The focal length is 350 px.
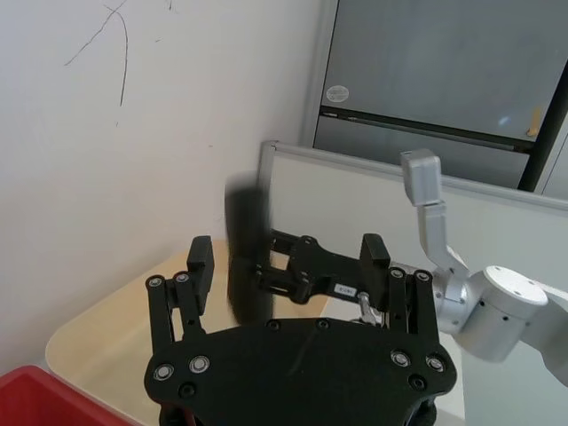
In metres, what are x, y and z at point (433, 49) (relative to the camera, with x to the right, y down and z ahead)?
(0.413, -0.454, 0.952)

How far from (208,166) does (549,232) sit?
696 mm

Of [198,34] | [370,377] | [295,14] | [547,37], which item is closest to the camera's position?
[370,377]

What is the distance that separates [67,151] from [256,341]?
1.195 feet

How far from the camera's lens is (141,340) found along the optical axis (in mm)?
518

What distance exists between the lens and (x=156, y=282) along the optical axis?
0.505ft

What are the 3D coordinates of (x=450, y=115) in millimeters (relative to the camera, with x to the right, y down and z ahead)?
(475, -280, 985)

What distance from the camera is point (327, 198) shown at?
2.620 ft

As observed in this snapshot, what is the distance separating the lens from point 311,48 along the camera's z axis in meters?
0.89

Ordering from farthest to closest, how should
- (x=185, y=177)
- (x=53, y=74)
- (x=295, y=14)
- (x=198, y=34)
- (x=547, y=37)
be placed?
(x=547, y=37) > (x=295, y=14) > (x=185, y=177) > (x=198, y=34) > (x=53, y=74)

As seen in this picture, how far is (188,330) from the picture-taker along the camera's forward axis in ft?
0.45

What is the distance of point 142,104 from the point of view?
448 mm

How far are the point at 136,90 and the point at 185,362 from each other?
0.41m

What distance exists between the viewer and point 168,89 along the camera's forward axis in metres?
0.48

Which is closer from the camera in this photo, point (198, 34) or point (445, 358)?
point (445, 358)

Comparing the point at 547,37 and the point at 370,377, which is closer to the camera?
the point at 370,377

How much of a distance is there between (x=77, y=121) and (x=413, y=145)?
898 millimetres

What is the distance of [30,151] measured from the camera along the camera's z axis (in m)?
0.34

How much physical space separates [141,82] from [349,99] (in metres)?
0.73

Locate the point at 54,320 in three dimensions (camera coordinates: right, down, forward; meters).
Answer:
(-0.291, 0.136, 0.441)

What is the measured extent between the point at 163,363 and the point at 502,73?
1.11 meters

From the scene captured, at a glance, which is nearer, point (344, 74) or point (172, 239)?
point (172, 239)

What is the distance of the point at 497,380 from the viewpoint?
0.76 meters
